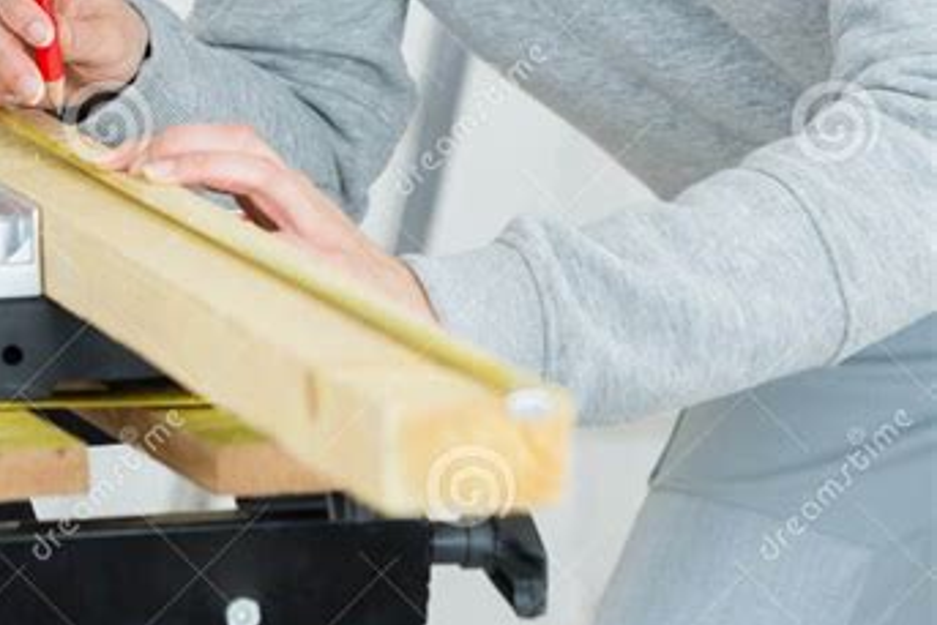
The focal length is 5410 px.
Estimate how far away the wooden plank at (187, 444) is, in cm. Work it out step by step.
Opposite edges: (68, 405), (337, 489)
Actual size ~ 10.6 cm
Size in the image = sqrt((337 - 68)**2 + (489 - 405)**2) = 282 px
Depth = focal length * actual size / size in the image = 5410 * 10.6 / 282 = 203.4 cm
